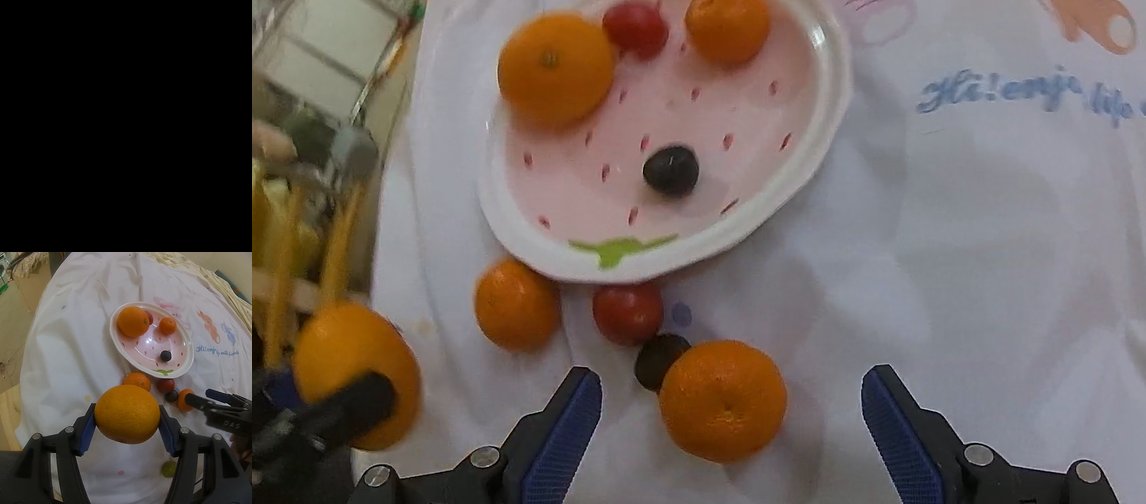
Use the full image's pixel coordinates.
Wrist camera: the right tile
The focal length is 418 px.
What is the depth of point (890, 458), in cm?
9.0
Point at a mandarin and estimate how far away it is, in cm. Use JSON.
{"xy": [723, 400], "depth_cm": 13.2}
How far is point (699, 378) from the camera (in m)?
0.14
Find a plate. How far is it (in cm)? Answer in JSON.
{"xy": [816, 97], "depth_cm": 16.6}
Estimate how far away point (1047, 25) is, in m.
0.14
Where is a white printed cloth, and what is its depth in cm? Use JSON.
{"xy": [1018, 253], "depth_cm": 12.8}
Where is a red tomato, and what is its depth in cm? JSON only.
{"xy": [628, 311], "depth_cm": 15.5}
